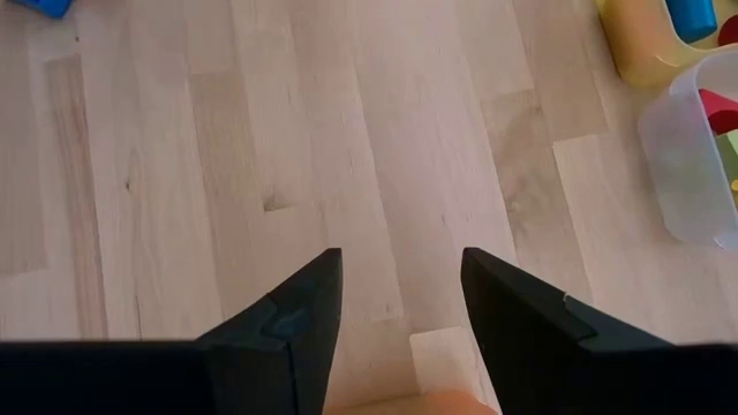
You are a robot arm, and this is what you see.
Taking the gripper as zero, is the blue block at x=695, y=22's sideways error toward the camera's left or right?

right

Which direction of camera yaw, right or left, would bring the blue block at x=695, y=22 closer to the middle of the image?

right

